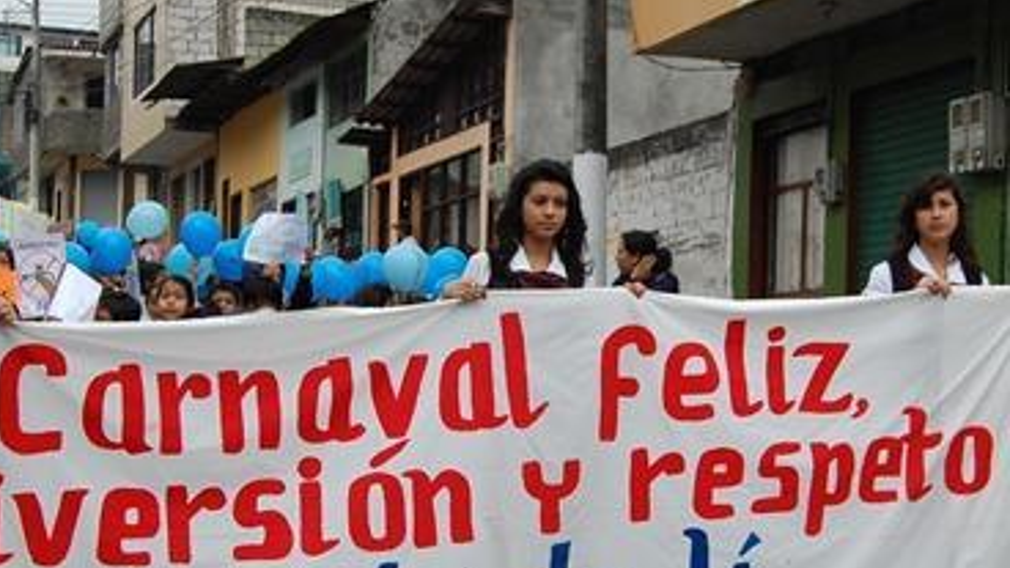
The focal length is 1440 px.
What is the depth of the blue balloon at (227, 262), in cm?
1089.8
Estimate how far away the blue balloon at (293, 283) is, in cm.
1099.2
